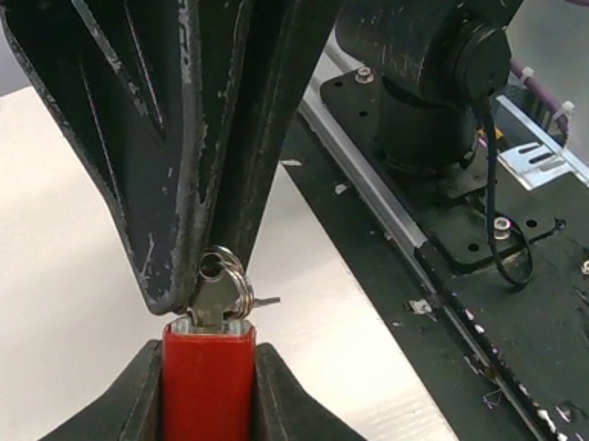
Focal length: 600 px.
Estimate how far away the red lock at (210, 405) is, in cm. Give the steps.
Real size ≈ 1.6 cm
Endpoints: (164, 404), (250, 406)
Size in pixels = √((250 − 164)² + (406 − 404)²) = 86 px
Distance = focal length × real size / size in pixels = 600 × 1.6 / 86 = 11.2 cm
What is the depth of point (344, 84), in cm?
46.8
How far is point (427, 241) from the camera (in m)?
0.38
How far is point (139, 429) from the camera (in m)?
0.09
